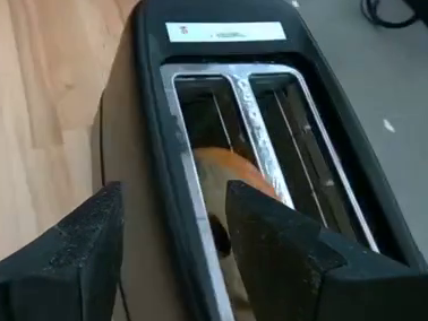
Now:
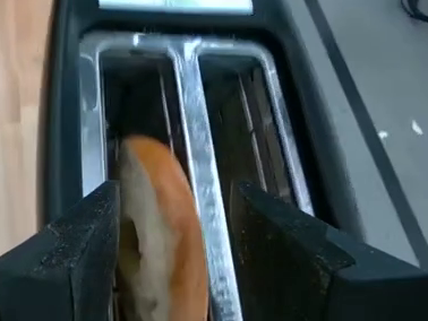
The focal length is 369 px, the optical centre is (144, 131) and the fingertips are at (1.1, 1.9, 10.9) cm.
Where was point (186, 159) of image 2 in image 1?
[255, 163]
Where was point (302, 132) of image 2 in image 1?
[340, 135]
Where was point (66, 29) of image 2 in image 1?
[148, 66]
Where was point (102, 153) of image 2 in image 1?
[195, 164]
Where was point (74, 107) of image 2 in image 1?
[167, 128]
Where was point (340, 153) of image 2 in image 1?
[372, 148]
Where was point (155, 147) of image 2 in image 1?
[233, 156]
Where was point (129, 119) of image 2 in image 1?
[194, 134]
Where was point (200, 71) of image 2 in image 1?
[252, 90]
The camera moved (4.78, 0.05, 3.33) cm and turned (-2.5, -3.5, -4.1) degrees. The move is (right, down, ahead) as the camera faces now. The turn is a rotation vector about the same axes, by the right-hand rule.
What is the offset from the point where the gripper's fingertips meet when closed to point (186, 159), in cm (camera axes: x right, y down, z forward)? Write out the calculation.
Match in image 1: (255, 163)
Lens distortion: small
Corrected for the turn = (255, 163) rotated by (2.5, 3.5, 4.1) degrees = (278, 156)
Shift in x = 278 - 186 = 92 px
Pixels from centre = 278 - 144 = 134 px
Depth = (focal length * move right - pixels from centre * move ahead) / shift = (369 * 4.78 - 134 * 3.33) / 92 = (1763.82 - 446.22) / 92 = 1317.6 / 92 = 14.3 cm
Right of the camera = (x - centre x) * depth / focal length = (186 - 144) * 14.3 / 369 = 1.6 cm
Down from the camera = (y - centre y) * depth / focal length = (159 - 131) * 14.3 / 369 = 1.1 cm
From the fingertips = (right, down, depth) - fingertips = (1.6, 1.1, 14.3) - (1.1, 1.9, 10.9) = (0.5, -0.8, 3.4) cm
Between the fingers? no
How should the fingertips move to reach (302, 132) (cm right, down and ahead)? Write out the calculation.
Match in image 1: (340, 135)
Lens distortion: small
Corrected for the turn = (340, 135) rotated by (2.5, 3.5, 4.1) degrees = (370, 134)
Shift in x = 370 - 302 = 68 px
Pixels from centre = 370 - 144 = 226 px
Depth = (focal length * move right - pixels from centre * move ahead) / shift = (369 * 4.78 - 226 * 3.33) / 68 = (1763.82 - 752.58) / 68 = 1011.24 / 68 = 14.9 cm
Right of the camera = (x - centre x) * depth / focal length = (302 - 144) * 14.9 / 369 = 6.4 cm
Down from the camera = (y - centre y) * depth / focal length = (132 - 131) * 14.9 / 369 = 0.0 cm
From the fingertips = (right, down, depth) - fingertips = (6.4, 0.0, 14.9) - (1.1, 1.9, 10.9) = (5.3, -1.9, 4.0) cm
Between the fingers? no
